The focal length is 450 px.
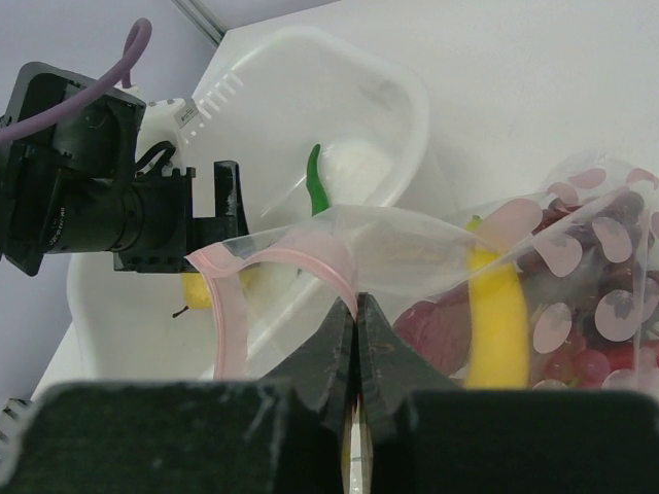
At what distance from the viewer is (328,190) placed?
20.07 inches

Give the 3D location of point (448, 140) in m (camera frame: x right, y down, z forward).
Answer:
(0.121, -0.109, 0.457)

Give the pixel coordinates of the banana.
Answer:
(499,319)

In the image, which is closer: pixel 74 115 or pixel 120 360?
pixel 74 115

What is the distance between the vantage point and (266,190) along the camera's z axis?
55.4cm

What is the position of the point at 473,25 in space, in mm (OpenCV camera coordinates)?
(166, -259, 516)

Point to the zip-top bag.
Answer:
(541,278)

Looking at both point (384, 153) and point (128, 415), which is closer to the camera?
point (128, 415)

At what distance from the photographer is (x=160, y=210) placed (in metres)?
0.36

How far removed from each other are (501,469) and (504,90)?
48.3 centimetres

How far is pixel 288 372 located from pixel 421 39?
55.4 cm

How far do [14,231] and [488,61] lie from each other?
1.489 ft

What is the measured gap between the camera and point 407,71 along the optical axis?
31.9cm

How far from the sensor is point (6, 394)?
27.26 inches

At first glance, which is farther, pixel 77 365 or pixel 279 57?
pixel 77 365

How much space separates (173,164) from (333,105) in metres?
0.18

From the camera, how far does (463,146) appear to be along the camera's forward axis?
1.454ft

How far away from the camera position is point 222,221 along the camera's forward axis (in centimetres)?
37.3

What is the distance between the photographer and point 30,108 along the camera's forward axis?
0.27 meters
